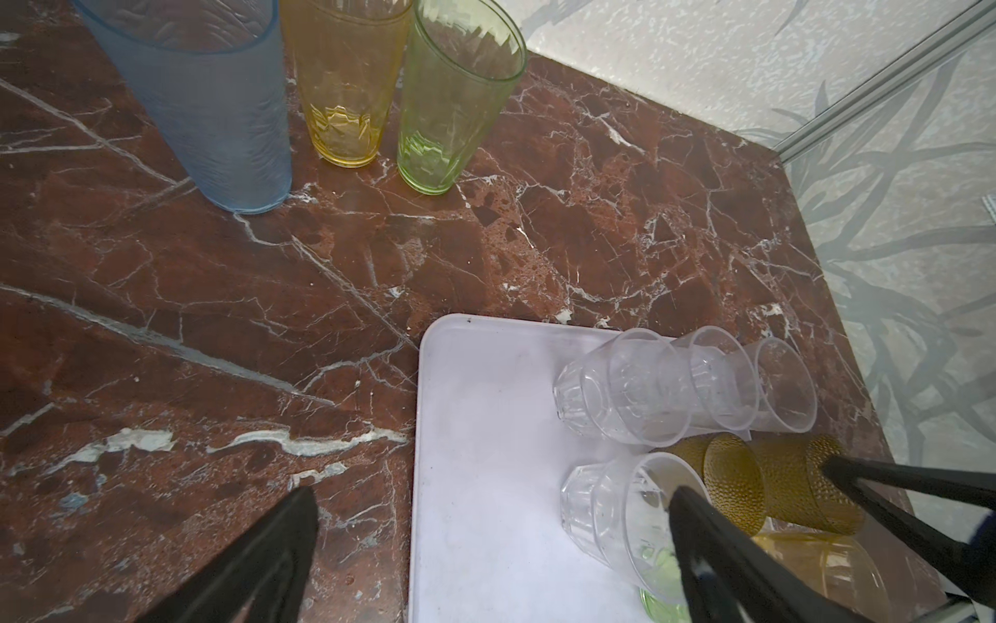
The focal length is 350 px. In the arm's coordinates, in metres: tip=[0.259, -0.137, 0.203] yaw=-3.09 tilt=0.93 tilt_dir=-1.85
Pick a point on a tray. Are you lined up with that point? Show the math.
Tray: pixel (499, 565)
Spot straight below the gripper: (388, 484)
Offset right in the picture ≈ 0.088 m
Offset up in the picture ≈ -0.056 m
Picture right, in the arm's axes = (cos(yaw), sin(yaw)) = (cos(-3.09), sin(-3.09)) = (-0.999, -0.052)
Picture up, in the arm's axes = (-sin(yaw), cos(yaw)) = (0.052, -0.999)
Move = offset right × picture right + offset up × picture up = 0.088 × (-0.999, -0.052) + (-0.056) × (0.052, -0.999) = (-0.091, 0.051) m
Target = tip + move = (0.259, -0.137) + (-0.091, 0.051) = (0.168, -0.086) m
Distance to move = √((-0.091)² + 0.051²) = 0.104 m
Lined up (within 0.02 m)? 0.104 ≥ 0.02, so no
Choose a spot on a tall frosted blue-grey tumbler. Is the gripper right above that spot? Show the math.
Tall frosted blue-grey tumbler: pixel (195, 55)
Spot straight below the gripper: (388, 484)
Offset right in the picture ≈ -0.124 m
Offset up in the picture ≈ 0.175 m
Picture right, in the arm's axes = (cos(yaw), sin(yaw)) = (cos(-3.09), sin(-3.09)) = (-0.999, -0.052)
Picture up, in the arm's axes = (-sin(yaw), cos(yaw)) = (0.052, -0.999)
Move = offset right × picture right + offset up × picture up = -0.124 × (-0.999, -0.052) + 0.175 × (0.052, -0.999) = (0.133, -0.168) m
Target = tip + move = (0.259, -0.137) + (0.133, -0.168) = (0.392, -0.305) m
Distance to move = √(0.133² + (-0.168)²) = 0.214 m
Lined up (within 0.02 m)? 0.214 ≥ 0.02, so no
